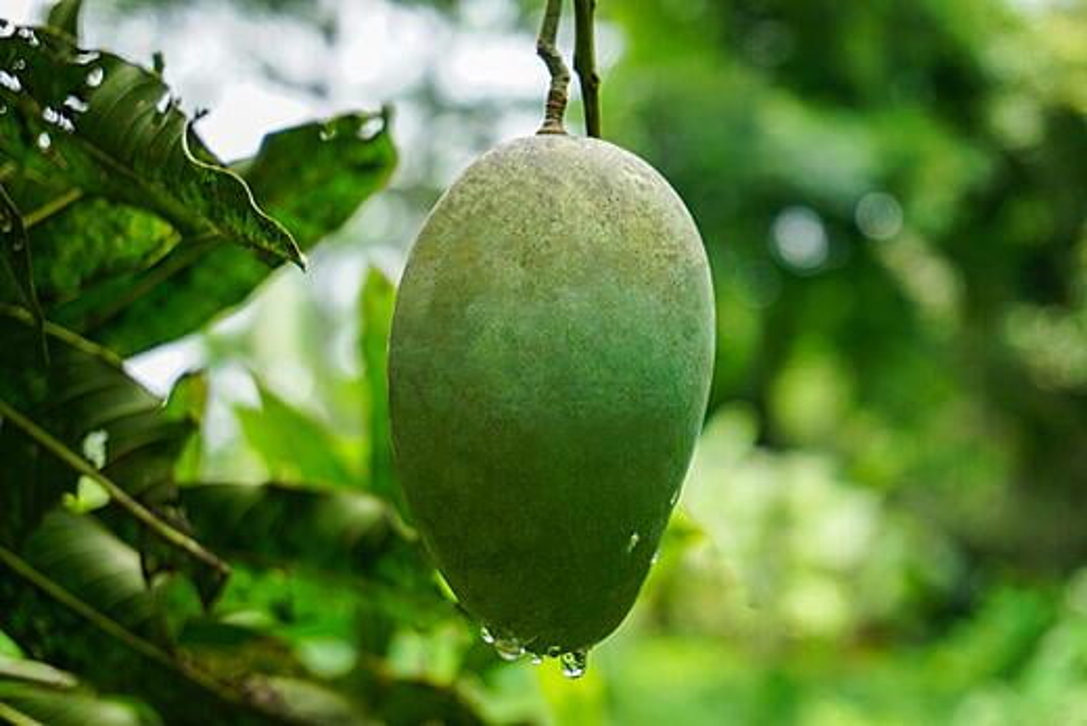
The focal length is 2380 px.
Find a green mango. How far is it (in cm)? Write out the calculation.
Position in the image: (548, 383)
Edges: (532, 651), (569, 137)
Span in pixels = √((569 − 532)² + (651 − 137)²) = 515 px
Real span ≈ 12.3 cm
Distance = focal length × real span ÷ span in pixels = 2380 × 12.3 ÷ 515 = 56.8 cm
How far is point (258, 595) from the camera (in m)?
0.817
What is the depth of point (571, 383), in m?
0.558
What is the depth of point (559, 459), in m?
0.558
